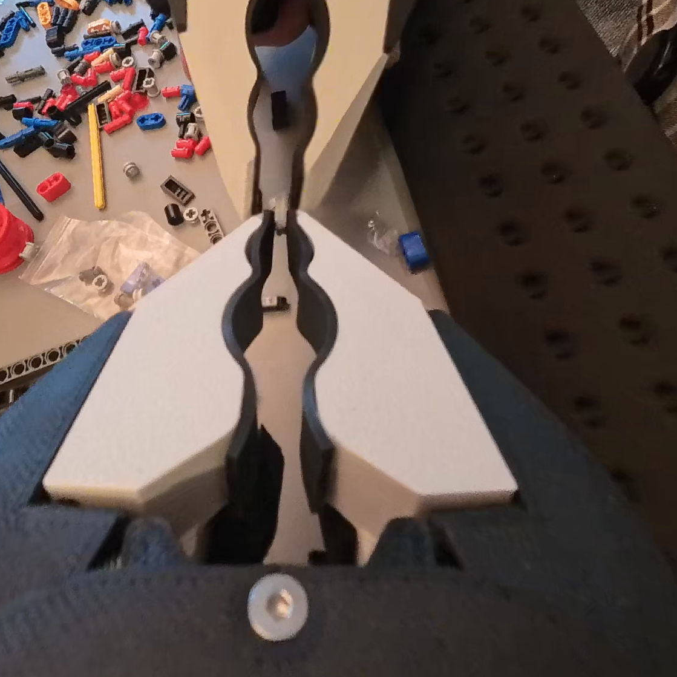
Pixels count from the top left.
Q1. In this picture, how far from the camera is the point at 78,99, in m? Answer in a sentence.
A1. The point at 78,99 sits 0.240 meters from the camera.

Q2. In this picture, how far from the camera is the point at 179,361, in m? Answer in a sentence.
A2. The point at 179,361 sits 0.082 meters from the camera.

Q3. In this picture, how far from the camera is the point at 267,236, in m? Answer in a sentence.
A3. The point at 267,236 sits 0.121 meters from the camera.

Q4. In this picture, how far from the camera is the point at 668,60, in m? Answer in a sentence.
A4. The point at 668,60 sits 0.204 meters from the camera.

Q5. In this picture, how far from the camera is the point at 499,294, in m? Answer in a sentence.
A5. The point at 499,294 sits 0.180 meters from the camera.

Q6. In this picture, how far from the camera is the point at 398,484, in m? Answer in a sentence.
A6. The point at 398,484 sits 0.069 meters from the camera.

